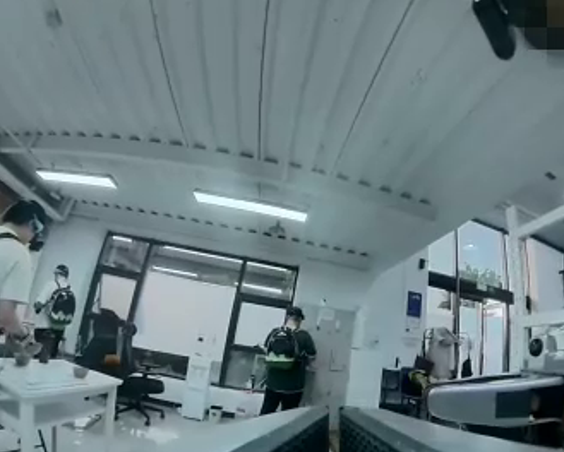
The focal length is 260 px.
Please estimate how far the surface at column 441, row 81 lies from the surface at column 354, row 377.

About 3.763 metres

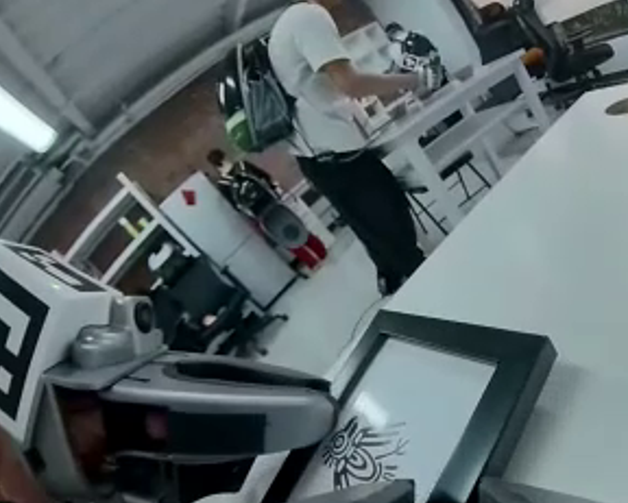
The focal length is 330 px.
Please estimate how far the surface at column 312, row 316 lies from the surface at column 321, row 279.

About 0.649 metres

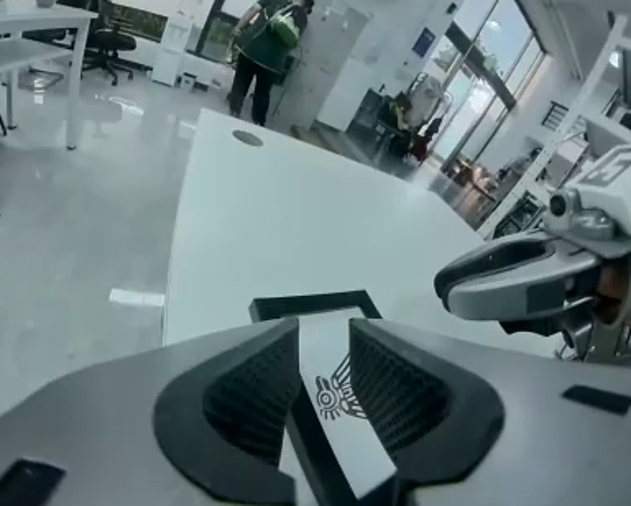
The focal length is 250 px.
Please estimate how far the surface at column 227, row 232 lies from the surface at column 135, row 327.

About 0.879 metres

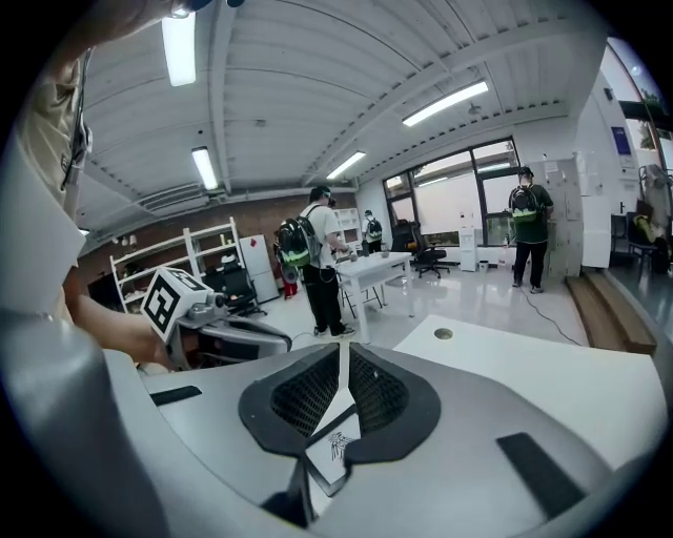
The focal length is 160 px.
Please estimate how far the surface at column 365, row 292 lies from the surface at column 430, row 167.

About 3.650 metres

